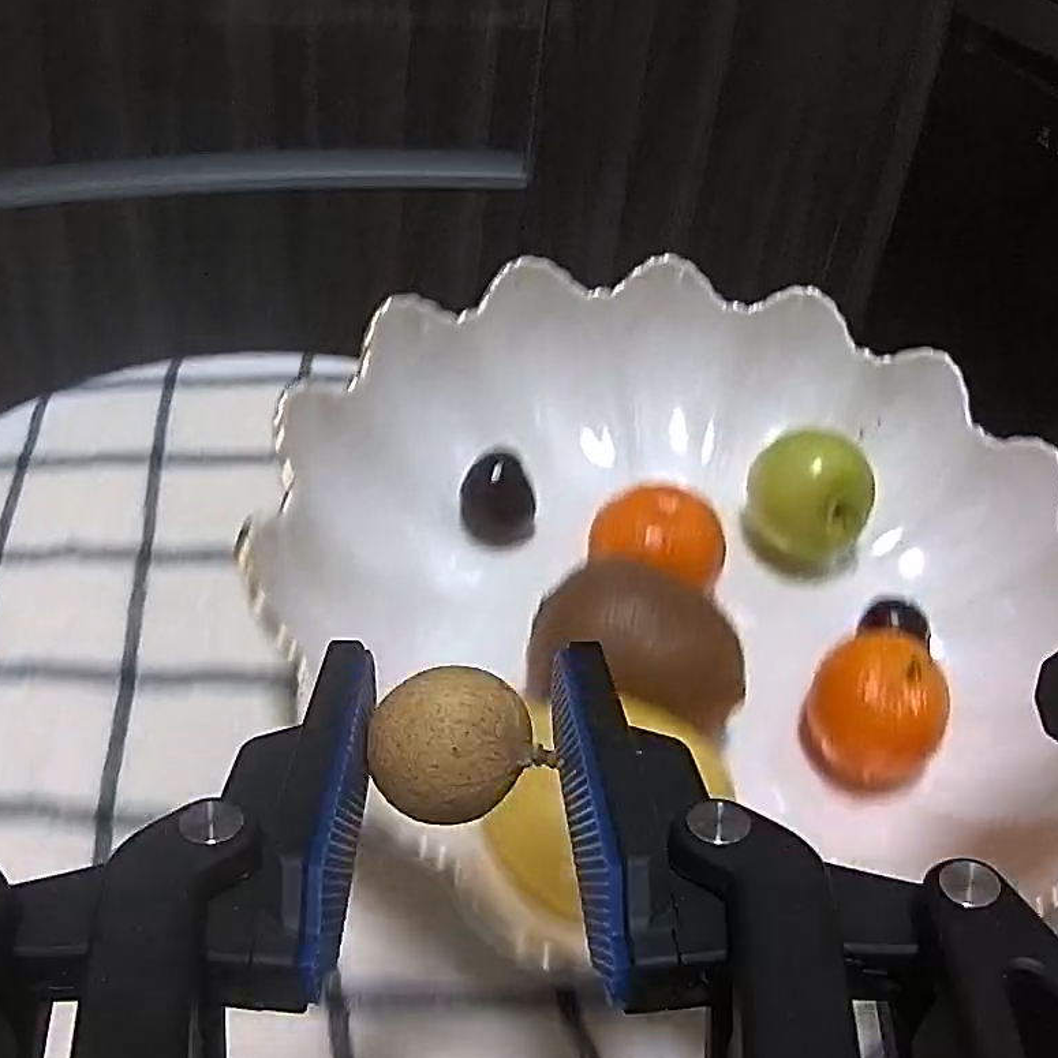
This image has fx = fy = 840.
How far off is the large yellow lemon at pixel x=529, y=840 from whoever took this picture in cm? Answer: Estimated at 17.6 centimetres.
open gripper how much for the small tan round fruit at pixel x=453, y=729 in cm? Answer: Maybe 2.3 centimetres.
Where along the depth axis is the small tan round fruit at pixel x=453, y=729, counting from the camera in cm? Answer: It's 10.7 centimetres away.
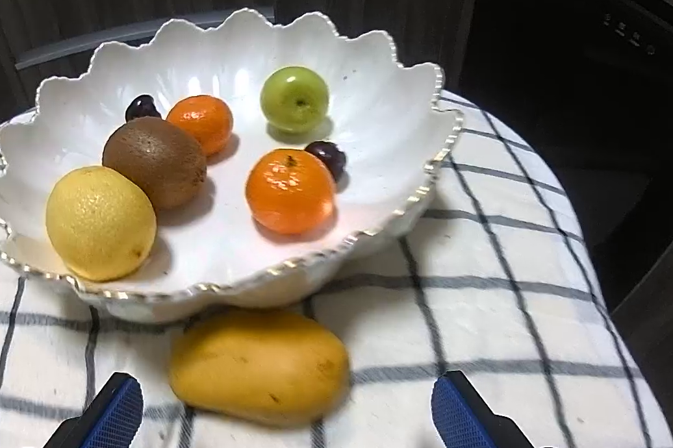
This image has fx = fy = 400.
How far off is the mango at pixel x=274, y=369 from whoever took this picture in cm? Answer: Estimated at 14.7 centimetres.
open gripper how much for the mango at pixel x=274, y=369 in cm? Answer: Maybe 4.6 centimetres.
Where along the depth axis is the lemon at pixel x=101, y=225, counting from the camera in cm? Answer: It's 16.7 centimetres away.
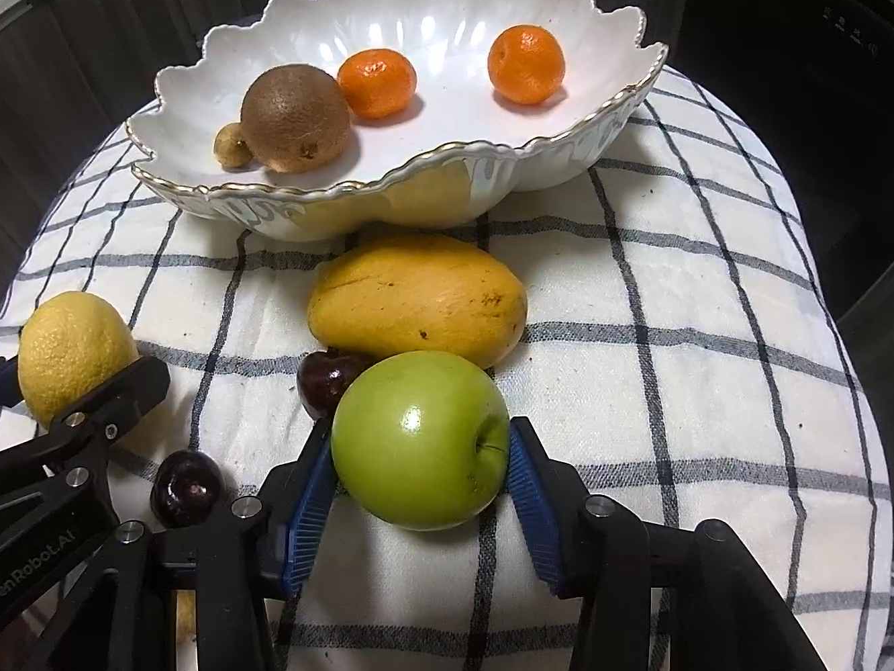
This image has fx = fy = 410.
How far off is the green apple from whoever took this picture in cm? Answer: Estimated at 8.9 centimetres.
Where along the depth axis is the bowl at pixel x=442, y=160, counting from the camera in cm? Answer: It's 10.3 centimetres away.
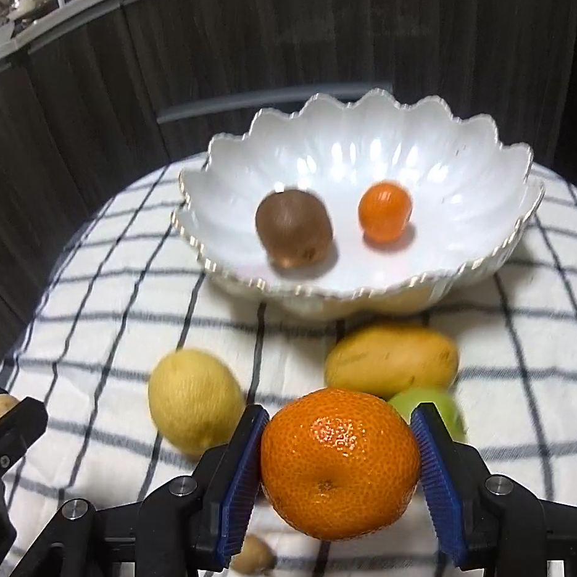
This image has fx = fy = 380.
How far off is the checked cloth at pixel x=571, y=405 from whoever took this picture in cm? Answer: Estimated at 20.2 centimetres.
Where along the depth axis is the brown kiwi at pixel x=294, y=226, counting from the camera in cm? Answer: It's 25.6 centimetres away.
